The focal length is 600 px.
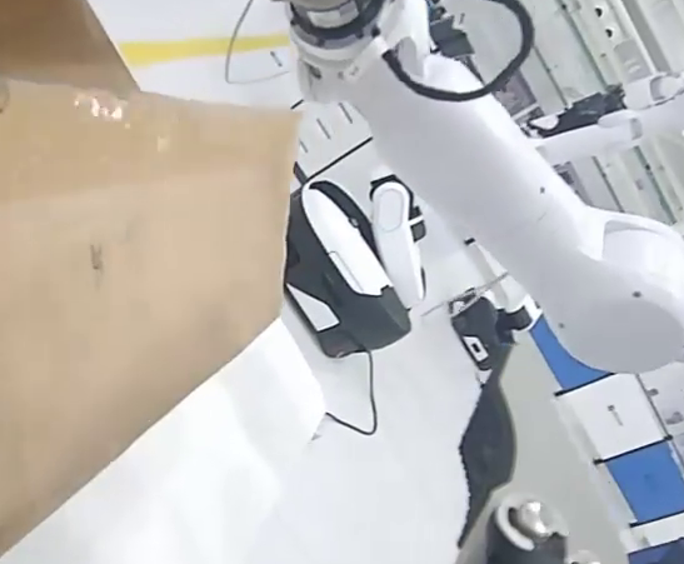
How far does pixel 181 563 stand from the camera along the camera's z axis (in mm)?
417

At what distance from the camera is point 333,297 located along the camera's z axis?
227.0 centimetres

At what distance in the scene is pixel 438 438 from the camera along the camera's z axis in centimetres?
312.0

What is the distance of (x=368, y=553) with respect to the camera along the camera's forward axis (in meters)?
2.027

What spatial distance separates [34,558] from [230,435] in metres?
0.258

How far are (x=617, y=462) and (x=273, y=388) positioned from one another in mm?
6576

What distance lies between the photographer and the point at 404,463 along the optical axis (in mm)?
2627

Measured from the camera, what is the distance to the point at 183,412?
50.4cm

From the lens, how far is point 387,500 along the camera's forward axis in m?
2.321

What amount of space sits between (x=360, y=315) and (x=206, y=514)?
1830 mm

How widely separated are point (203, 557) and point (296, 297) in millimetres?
1928

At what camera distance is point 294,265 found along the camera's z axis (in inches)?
90.17

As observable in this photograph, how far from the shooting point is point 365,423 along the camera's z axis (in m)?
2.488

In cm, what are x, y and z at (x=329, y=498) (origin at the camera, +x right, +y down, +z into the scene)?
(-3.4, 71.4, 196.9)

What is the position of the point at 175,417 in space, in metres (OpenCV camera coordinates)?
(-0.138, 0.115, 0.490)

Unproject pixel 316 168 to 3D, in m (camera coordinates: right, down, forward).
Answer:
(-0.130, -0.580, 3.164)

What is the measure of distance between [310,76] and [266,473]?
365 mm

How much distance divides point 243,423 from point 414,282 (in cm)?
185.9
